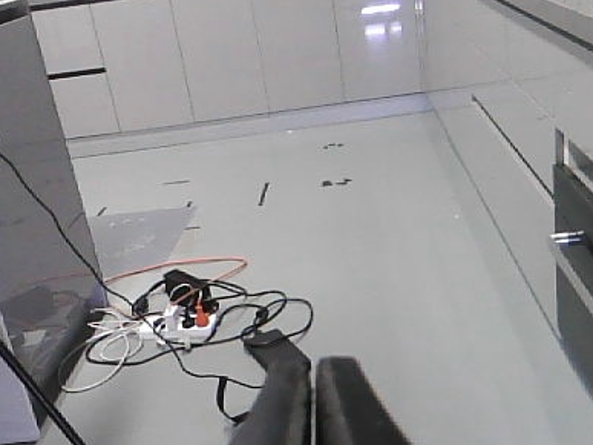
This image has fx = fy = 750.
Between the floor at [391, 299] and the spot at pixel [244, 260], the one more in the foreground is the floor at [391, 299].
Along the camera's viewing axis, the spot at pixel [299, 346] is 1.97 metres out.
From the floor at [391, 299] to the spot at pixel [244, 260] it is 0.60 metres.
